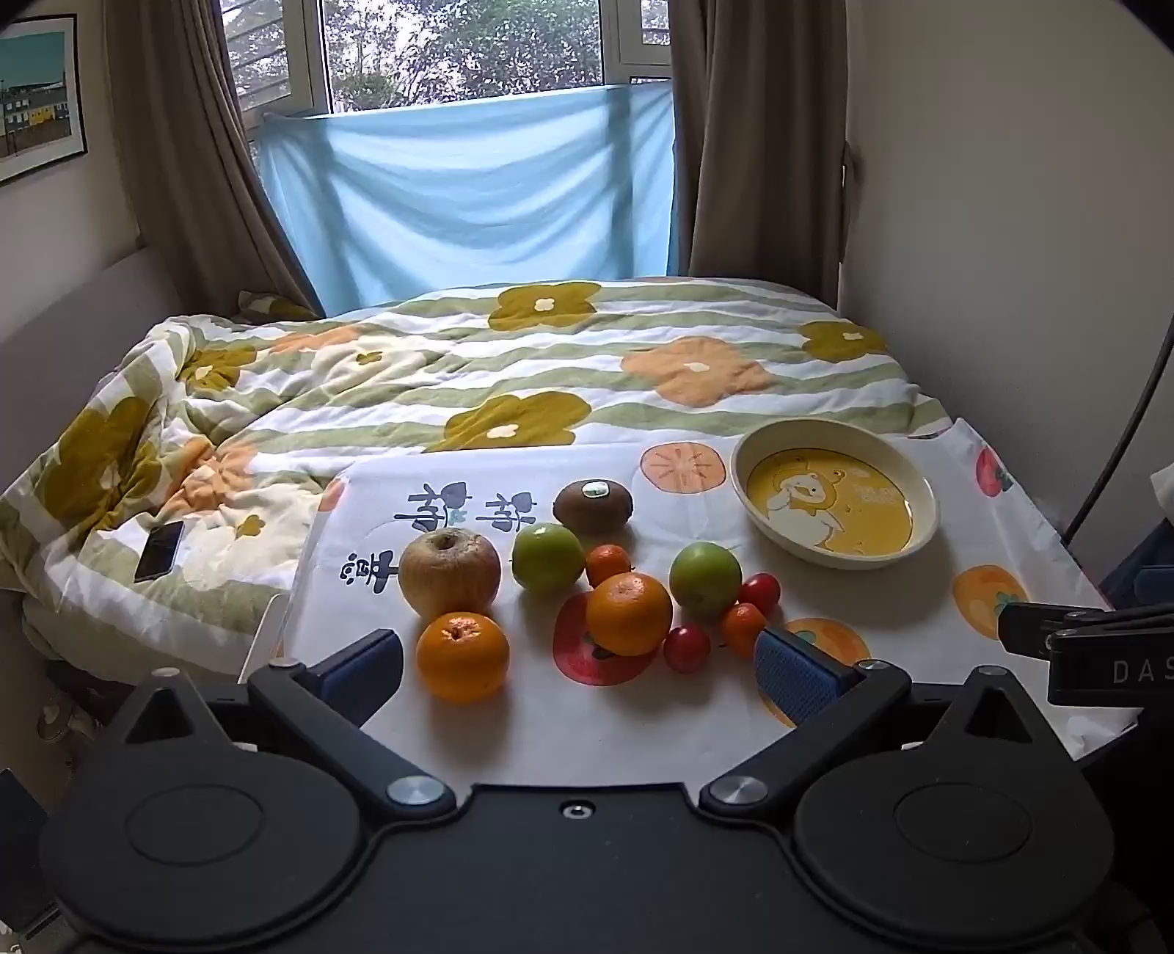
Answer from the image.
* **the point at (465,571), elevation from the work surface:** 5.4 cm
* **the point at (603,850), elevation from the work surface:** 25.8 cm
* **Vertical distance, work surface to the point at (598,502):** 3.1 cm
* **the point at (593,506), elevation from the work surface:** 2.9 cm
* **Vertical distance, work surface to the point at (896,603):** 0.0 cm
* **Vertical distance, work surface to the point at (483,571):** 4.7 cm
